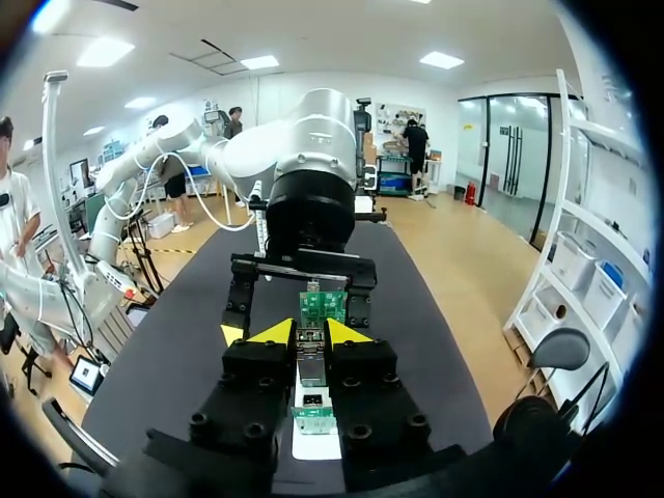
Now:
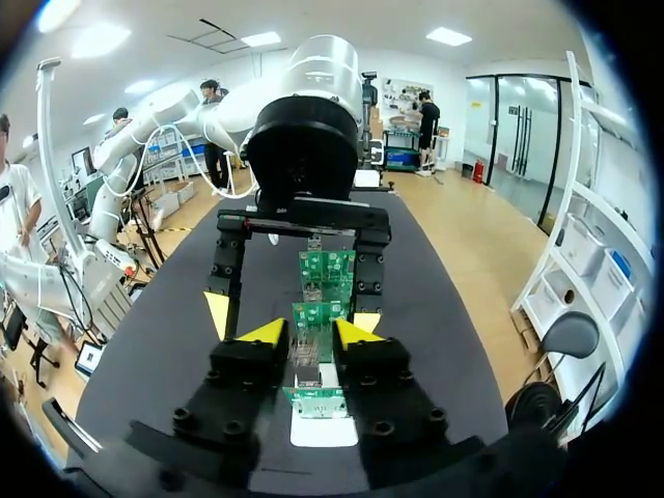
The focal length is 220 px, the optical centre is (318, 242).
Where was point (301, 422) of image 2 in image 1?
[301, 438]
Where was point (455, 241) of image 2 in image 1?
[447, 264]
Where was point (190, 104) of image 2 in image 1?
[193, 133]
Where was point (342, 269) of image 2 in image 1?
[337, 306]
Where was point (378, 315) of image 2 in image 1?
hidden
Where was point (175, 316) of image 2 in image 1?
[181, 341]
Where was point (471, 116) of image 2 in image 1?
[463, 138]
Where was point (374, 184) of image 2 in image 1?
[367, 210]
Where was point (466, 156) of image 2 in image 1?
[458, 178]
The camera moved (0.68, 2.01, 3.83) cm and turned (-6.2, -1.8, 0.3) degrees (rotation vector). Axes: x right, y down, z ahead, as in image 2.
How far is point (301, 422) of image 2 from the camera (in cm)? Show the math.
Match in image 1: (301, 438)
Lens distortion: too large to triangulate
Estimated depth ≈ 19.5 cm
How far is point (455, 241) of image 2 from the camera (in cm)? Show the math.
Match in image 1: (447, 264)
Lens distortion: too large to triangulate
Estimated depth ≈ 172.6 cm
